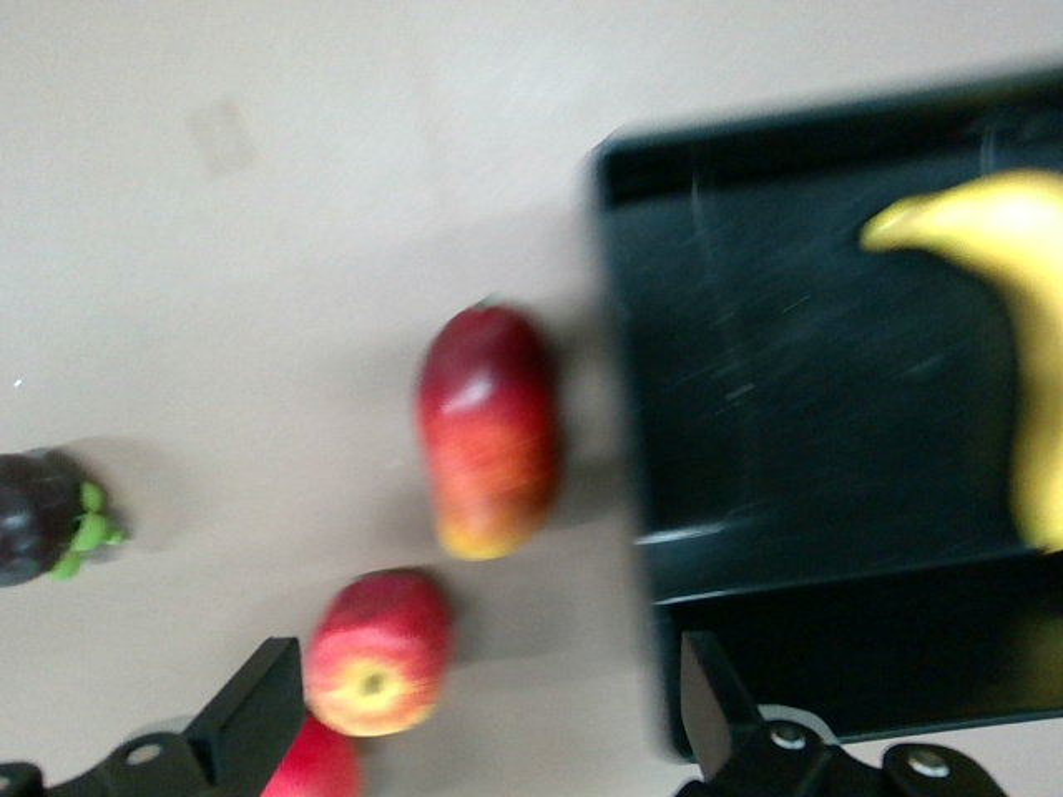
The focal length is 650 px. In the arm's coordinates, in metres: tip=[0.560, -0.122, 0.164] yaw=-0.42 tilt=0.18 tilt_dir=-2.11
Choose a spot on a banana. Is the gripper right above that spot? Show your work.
Banana: pixel (1023, 349)
Where the gripper would land: (517, 480)
Offset right in the image ~ 0.246 m
Offset up in the image ~ 0.042 m
Image right, in the arm's axes = (cos(yaw), sin(yaw)) = (cos(-0.42), sin(-0.42)) = (0.913, -0.408)
Image up, in the arm's axes = (-sin(yaw), cos(yaw)) = (0.408, 0.913)
Move = offset right * image right + offset up * image up = 0.246 * (0.913, -0.408) + 0.042 * (0.408, 0.913) = (0.242, -0.062) m
Goal = tip + move = (0.560, -0.122) + (0.242, -0.062) = (0.802, -0.184) m
Length of the move = sqrt(0.242**2 + (-0.062)**2) = 0.250 m
Lined up (within 0.02 m)? 0.250 >= 0.02, so no
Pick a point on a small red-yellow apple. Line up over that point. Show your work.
Small red-yellow apple: pixel (377, 653)
Where the gripper would land: (517, 480)
Offset right in the image ~ -0.065 m
Offset up in the image ~ -0.082 m
Image right, in the arm's axes = (cos(yaw), sin(yaw)) = (cos(-0.42), sin(-0.42)) = (0.913, -0.408)
Image up, in the arm's axes = (-sin(yaw), cos(yaw)) = (0.408, 0.913)
Move = offset right * image right + offset up * image up = -0.065 * (0.913, -0.408) + (-0.082) * (0.408, 0.913) = (-0.093, -0.048) m
Goal = tip + move = (0.560, -0.122) + (-0.093, -0.048) = (0.467, -0.170) m
Length of the move = sqrt((-0.093)**2 + (-0.048)**2) = 0.105 m
Lined up to begin with (within 0.02 m)? 0.105 >= 0.02, so no
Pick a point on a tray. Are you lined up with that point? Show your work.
Tray: pixel (783, 415)
Where the gripper would land: (517, 480)
Offset right in the image ~ 0.131 m
Offset up in the image ~ 0.010 m
Image right, in the arm's axes = (cos(yaw), sin(yaw)) = (cos(-0.42), sin(-0.42)) = (0.913, -0.408)
Image up, in the arm's axes = (-sin(yaw), cos(yaw)) = (0.408, 0.913)
Move = offset right * image right + offset up * image up = 0.131 * (0.913, -0.408) + 0.010 * (0.408, 0.913) = (0.124, -0.044) m
Goal = tip + move = (0.560, -0.122) + (0.124, -0.044) = (0.684, -0.166) m
Length of the move = sqrt(0.124**2 + (-0.044)**2) = 0.132 m
Lined up (within 0.02 m)? 0.132 >= 0.02, so no
